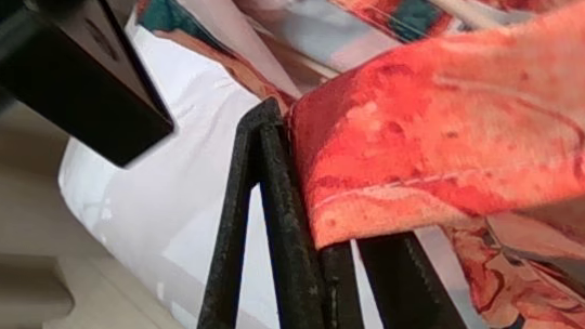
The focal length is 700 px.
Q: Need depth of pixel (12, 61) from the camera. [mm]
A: ~136 mm
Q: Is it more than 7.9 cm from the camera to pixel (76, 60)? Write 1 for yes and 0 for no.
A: 1
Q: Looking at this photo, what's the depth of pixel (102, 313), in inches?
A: ~66.5 in
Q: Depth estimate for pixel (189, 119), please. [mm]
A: ~870 mm
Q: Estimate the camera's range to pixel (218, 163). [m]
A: ~0.839 m
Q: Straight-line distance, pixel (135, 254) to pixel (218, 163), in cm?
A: ~17.9 cm
